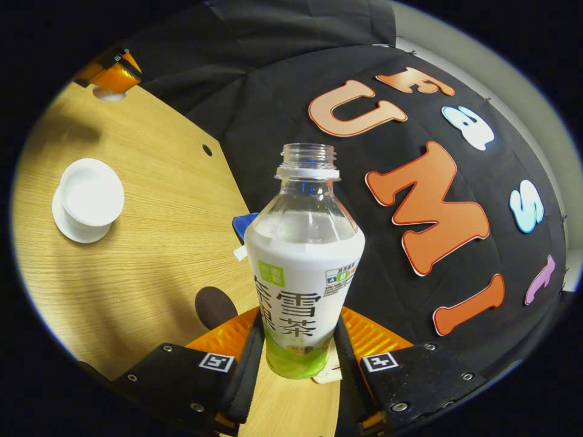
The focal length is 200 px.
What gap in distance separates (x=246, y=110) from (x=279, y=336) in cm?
85.4

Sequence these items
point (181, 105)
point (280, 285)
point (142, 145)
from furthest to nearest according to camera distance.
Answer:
point (181, 105)
point (142, 145)
point (280, 285)

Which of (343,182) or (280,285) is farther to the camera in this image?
(343,182)

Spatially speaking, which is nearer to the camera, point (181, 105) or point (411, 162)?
point (411, 162)

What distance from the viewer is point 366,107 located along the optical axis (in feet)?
1.78

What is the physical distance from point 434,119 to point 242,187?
2.460 feet

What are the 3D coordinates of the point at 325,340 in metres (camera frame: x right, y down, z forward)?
(0.021, 0.090, 0.104)

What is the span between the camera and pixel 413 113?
1.592ft

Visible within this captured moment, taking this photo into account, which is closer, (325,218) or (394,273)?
(325,218)

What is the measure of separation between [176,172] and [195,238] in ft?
0.69

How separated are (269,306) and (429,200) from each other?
527 millimetres

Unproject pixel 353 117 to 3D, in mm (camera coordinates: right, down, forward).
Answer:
(205, -388, 554)

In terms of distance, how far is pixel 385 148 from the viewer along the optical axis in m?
0.50

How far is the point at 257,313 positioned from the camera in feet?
0.41

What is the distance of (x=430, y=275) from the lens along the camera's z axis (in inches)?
16.15

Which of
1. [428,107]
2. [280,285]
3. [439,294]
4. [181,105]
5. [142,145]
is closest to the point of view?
[280,285]

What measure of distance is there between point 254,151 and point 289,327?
2.226ft

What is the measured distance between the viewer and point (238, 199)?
0.63 meters

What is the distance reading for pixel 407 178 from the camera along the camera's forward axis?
466 millimetres

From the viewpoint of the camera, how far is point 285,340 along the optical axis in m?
0.10

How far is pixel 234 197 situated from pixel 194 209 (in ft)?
0.69

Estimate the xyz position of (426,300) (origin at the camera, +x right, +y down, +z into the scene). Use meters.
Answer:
(0.375, 0.257, 0.404)

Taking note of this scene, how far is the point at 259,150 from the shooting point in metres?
0.66
